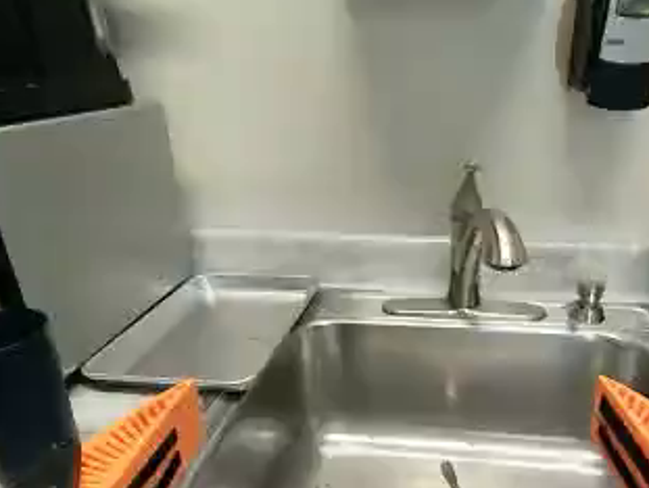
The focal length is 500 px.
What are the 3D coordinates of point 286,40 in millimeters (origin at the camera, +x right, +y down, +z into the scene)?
(-54, -305, 782)

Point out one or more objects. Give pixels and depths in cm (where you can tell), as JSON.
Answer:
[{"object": "tray", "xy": [205, 324], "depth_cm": 78.1}, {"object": "sink", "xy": [541, 447], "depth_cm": 68.2}, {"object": "dark cup", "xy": [3, 386], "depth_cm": 43.3}, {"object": "faucet", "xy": [478, 249]}]

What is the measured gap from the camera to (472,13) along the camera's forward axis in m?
0.706

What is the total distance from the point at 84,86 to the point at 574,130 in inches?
26.74

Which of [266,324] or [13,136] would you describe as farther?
[266,324]

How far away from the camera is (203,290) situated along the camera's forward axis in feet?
2.881

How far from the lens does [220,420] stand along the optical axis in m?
0.576

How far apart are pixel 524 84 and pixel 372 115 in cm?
23.4

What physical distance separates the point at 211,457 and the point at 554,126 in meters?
0.651

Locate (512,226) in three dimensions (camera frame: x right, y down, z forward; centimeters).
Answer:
(20.9, -2.0, 53.1)

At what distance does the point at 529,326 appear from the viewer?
27.26 inches

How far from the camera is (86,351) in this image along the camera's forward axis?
0.657 meters

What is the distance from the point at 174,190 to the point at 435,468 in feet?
1.968

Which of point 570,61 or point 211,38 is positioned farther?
point 211,38

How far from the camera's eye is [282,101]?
0.815 metres

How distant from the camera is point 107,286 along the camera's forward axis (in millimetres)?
695

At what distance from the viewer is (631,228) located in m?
0.744

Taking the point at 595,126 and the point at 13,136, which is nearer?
the point at 13,136
